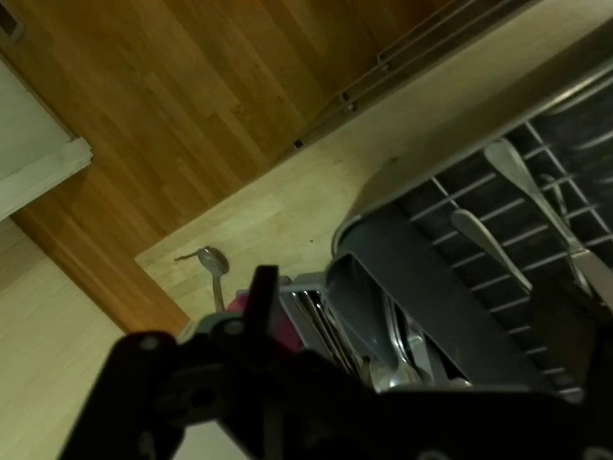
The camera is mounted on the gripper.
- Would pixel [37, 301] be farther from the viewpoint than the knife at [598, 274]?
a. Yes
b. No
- a
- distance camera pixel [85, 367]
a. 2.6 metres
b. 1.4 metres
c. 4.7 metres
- a
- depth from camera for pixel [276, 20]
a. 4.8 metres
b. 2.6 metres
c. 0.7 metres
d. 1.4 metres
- d
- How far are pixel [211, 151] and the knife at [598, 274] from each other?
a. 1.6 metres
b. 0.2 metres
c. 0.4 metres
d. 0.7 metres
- a
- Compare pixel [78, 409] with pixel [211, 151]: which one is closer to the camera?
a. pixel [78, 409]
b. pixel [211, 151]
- b
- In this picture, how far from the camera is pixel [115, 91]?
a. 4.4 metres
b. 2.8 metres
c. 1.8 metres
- c
